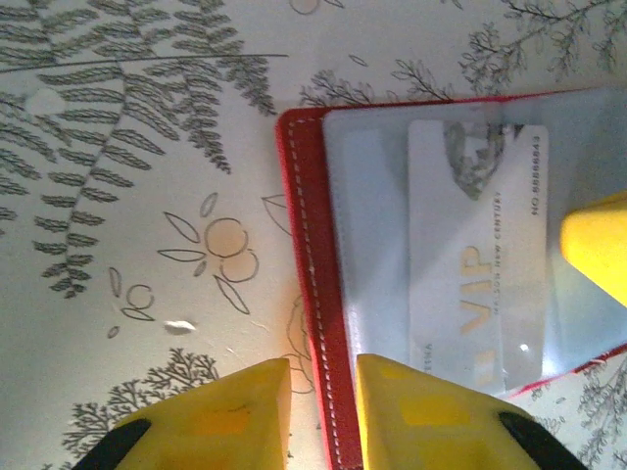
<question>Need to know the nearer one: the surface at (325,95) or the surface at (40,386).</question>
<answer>The surface at (40,386).</answer>
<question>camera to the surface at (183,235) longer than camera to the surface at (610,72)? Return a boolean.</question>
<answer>False</answer>
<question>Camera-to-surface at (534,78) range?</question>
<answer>13.3 cm.</answer>
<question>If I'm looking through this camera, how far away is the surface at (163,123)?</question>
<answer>9.0 cm.</answer>
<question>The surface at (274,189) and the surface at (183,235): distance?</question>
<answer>2.6 cm.</answer>
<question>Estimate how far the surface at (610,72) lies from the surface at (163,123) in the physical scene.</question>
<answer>16.6 cm.</answer>
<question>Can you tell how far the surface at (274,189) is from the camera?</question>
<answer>10.1 cm.</answer>
